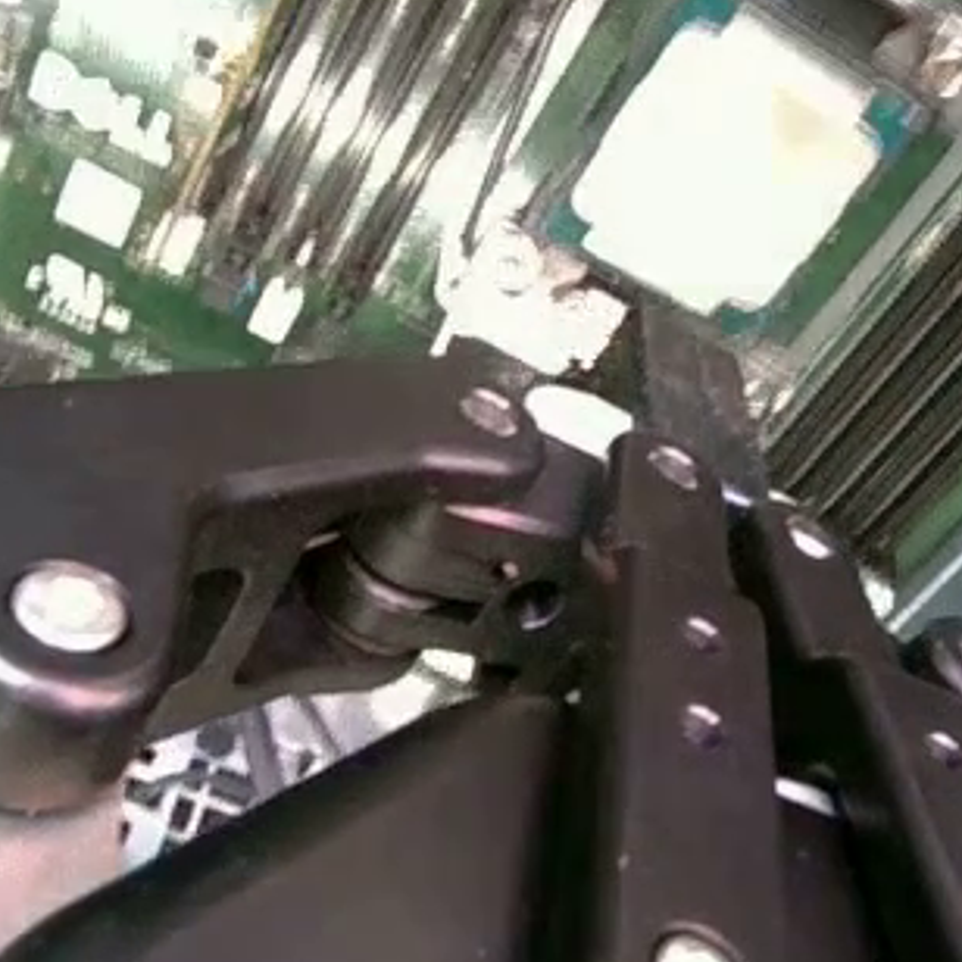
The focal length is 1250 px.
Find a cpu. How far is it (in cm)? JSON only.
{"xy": [726, 160], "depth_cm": 21.5}
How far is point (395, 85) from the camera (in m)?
0.215
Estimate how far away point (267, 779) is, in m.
0.248
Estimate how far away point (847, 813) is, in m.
0.093
